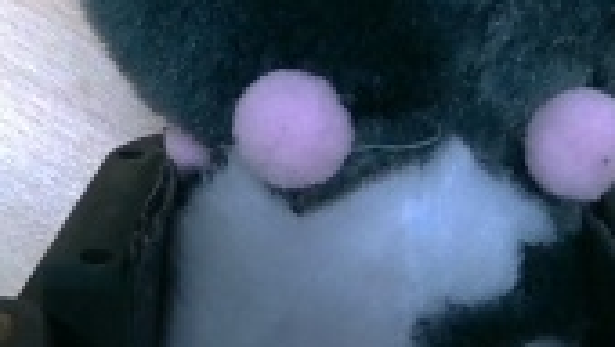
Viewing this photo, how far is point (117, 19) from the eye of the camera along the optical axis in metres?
0.073

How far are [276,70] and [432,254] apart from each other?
0.021 m

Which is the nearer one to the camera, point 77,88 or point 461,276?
point 461,276

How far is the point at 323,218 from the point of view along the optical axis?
0.235 feet

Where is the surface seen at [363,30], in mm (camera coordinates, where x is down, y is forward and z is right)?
(-12, 68, 5)

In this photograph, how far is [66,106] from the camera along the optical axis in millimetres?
124

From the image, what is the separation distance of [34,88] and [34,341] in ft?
0.215

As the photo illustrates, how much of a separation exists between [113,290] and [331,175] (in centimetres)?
2.3

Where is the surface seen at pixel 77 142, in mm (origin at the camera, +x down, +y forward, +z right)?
(-5, 125, -37)

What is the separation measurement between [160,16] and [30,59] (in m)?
0.060

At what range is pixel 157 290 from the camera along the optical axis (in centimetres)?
8.3

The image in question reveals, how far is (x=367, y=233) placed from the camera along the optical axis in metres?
0.070

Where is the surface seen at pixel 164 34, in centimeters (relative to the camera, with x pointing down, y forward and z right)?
(-1.3, 7.1, -1.3)

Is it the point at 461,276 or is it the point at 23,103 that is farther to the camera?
the point at 23,103

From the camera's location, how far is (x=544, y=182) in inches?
2.91

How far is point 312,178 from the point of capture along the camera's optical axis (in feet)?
0.229

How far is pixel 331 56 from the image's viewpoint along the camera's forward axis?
2.71 inches

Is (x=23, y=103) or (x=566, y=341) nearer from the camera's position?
(x=566, y=341)

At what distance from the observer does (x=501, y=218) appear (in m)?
0.073

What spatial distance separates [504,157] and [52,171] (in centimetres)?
7.9
